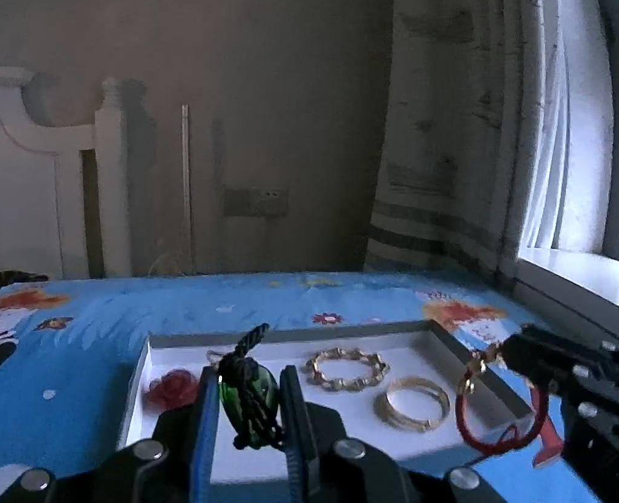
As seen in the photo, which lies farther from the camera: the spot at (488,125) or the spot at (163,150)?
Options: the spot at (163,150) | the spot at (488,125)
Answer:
the spot at (163,150)
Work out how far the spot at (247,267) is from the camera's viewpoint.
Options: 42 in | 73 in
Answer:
42 in
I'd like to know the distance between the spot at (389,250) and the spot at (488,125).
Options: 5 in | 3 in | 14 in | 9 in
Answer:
14 in
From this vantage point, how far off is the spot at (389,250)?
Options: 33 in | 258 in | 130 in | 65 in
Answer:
33 in
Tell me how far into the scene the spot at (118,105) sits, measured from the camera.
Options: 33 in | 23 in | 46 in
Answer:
33 in
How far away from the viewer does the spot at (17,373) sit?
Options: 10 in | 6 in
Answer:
10 in
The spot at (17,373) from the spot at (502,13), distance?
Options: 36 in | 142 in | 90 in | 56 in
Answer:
36 in
